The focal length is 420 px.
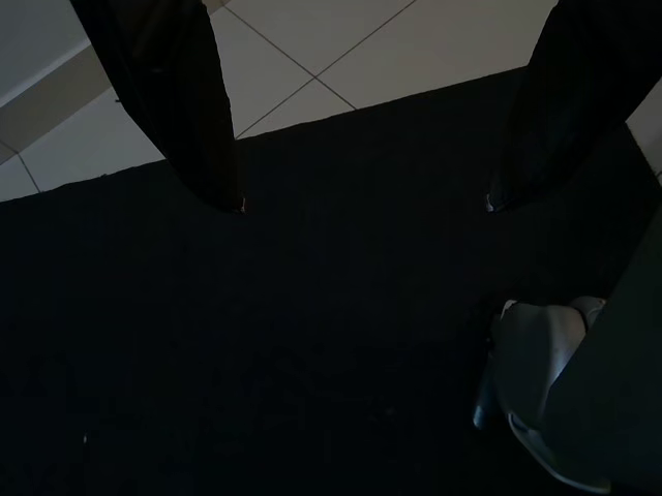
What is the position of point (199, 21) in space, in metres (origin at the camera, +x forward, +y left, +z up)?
(0.075, 0.023, 0.039)

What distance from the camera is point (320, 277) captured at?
52.3 cm

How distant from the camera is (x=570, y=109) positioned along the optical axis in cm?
7.4

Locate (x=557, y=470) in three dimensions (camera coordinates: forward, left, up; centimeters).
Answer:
(22.9, -12.3, -12.4)

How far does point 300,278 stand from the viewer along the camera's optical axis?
52.4 centimetres

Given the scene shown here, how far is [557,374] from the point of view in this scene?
24.7 centimetres

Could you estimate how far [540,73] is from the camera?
8.3 centimetres

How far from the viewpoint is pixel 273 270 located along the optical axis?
52.8 cm

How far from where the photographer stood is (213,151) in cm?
8.6

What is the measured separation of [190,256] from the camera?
540 mm

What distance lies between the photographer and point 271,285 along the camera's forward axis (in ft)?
1.718
